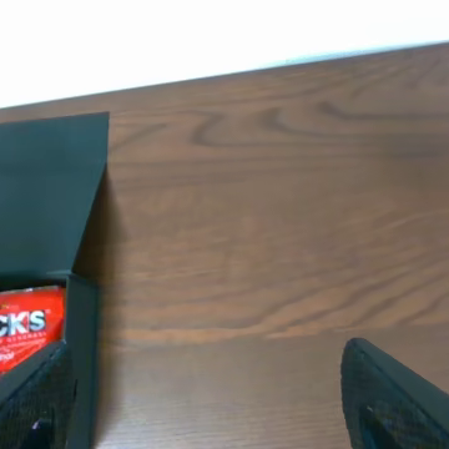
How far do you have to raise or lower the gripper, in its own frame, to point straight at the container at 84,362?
down: 0.239 meters
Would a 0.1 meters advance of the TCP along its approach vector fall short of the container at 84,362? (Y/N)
Y
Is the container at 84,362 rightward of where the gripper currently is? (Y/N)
N
